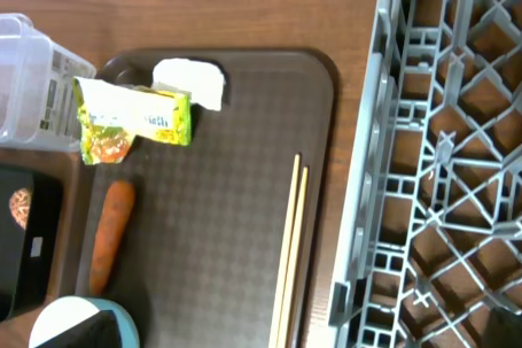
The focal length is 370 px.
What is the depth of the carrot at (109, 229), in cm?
42.6
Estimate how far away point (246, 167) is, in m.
0.385
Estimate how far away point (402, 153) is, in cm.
33.6
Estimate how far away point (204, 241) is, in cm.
39.3
